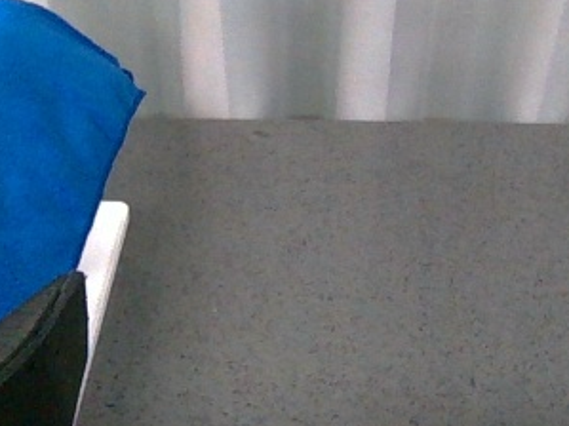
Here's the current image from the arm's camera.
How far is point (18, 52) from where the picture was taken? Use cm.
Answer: 39.0
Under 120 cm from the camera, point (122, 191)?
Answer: yes
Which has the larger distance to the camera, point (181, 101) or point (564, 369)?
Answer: point (181, 101)
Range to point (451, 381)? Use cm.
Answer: 44.7
